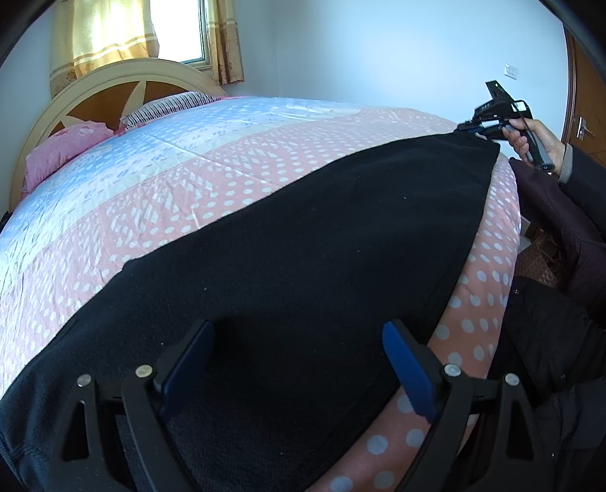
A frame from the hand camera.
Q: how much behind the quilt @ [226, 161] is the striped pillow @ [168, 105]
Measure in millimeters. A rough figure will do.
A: 782
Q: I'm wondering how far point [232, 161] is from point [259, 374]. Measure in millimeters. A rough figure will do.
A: 285
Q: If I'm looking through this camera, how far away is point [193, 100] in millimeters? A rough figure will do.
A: 1169
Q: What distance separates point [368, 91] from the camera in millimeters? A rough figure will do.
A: 1434
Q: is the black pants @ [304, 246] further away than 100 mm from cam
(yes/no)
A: Yes.
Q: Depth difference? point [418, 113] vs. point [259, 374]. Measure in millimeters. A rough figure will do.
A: 542
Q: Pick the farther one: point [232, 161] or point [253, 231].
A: point [232, 161]
